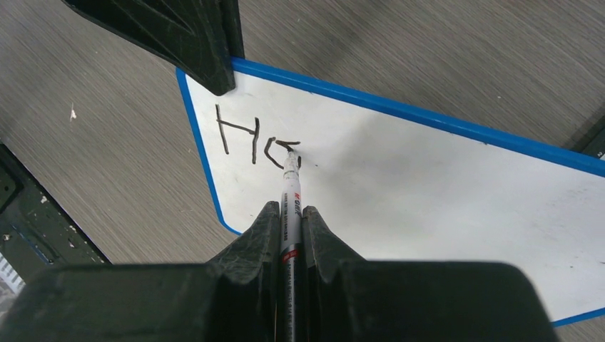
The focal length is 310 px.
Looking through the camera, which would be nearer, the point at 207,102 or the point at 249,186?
the point at 207,102

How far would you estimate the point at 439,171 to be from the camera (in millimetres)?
157

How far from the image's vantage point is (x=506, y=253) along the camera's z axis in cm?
18.6

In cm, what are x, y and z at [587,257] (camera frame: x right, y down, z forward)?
(15.4, 4.4, 16.3)

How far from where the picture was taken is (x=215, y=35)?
0.445 feet

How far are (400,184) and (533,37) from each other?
0.809 feet

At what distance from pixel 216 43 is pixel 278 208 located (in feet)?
0.261

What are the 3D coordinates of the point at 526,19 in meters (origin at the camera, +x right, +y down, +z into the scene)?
(0.220, -0.150, 0.295)

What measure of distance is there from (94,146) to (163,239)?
5.76 inches

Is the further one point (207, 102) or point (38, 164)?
point (38, 164)

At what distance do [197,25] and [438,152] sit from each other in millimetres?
125

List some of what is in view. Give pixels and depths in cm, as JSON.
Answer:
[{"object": "white marker", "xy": [290, 206], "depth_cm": 13.9}]

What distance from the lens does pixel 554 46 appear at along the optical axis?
291 millimetres

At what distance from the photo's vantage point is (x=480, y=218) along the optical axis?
0.172m

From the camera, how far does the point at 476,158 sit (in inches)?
5.60

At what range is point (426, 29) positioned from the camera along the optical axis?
31.1 centimetres

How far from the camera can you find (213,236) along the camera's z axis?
13.98 inches

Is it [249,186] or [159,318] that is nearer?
[159,318]
